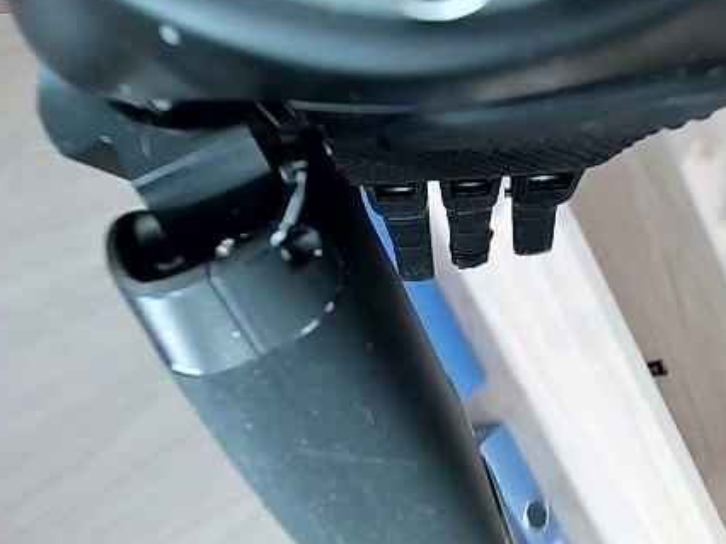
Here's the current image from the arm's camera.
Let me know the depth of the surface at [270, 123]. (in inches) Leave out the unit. 2.5
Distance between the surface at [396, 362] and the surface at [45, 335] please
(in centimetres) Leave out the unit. 43.4
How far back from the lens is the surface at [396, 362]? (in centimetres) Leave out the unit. 6.9
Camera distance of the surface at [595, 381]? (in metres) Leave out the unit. 0.285
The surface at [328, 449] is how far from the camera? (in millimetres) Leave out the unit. 65
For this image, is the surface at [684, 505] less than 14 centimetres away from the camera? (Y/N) N.
